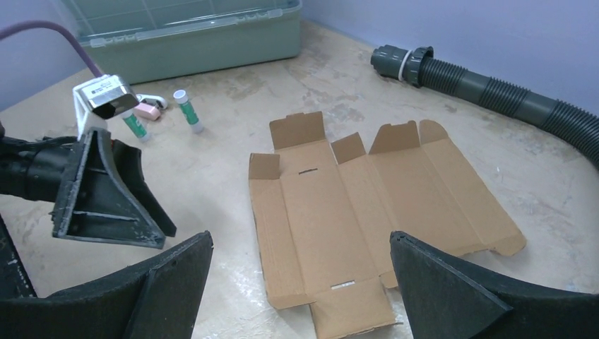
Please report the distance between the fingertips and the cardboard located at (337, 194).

30.2 cm

